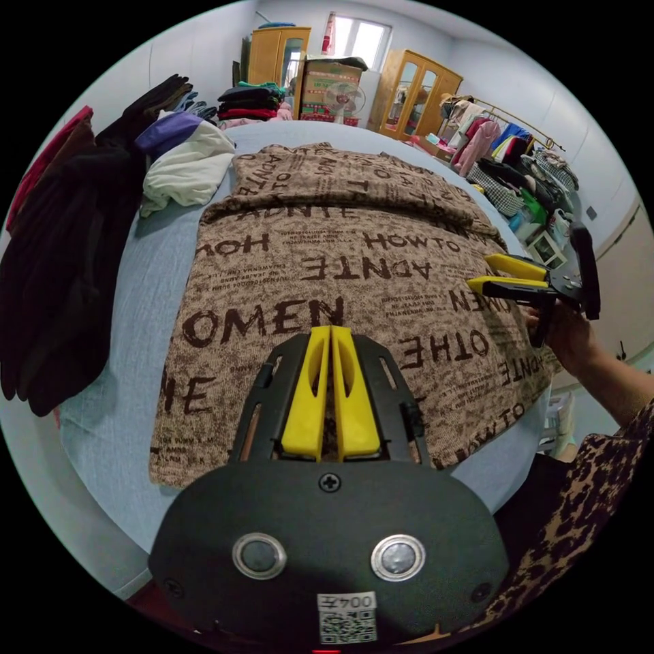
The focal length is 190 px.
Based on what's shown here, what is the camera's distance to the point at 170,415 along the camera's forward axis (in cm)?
13.1

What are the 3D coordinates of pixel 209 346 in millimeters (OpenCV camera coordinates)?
(-116, 12, 165)

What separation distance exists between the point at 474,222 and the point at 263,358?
50.0 centimetres

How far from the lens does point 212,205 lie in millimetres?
213

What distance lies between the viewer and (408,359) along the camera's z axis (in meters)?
0.19

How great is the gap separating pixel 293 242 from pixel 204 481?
0.24m

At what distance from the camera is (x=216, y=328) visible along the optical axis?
17.2cm

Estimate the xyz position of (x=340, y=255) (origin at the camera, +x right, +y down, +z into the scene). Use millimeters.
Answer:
(15, -98, 228)

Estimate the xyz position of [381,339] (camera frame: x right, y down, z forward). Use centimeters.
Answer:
(5.4, 0.6, 19.3)

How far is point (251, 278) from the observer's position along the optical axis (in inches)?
7.79

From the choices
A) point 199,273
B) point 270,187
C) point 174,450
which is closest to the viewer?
point 174,450

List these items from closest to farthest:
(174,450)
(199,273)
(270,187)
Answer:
(174,450) < (199,273) < (270,187)

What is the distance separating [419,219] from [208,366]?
39.4 centimetres

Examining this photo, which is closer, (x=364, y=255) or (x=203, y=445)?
(x=203, y=445)

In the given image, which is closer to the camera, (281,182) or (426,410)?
(426,410)

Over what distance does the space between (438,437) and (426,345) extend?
100mm

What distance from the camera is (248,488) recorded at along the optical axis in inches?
1.68

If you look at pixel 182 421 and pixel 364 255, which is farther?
pixel 364 255

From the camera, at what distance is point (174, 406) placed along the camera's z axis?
0.446 feet

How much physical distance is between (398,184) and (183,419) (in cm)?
52.4

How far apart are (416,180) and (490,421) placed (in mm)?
521

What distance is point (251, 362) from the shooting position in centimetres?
16.6

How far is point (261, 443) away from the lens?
6.1 centimetres
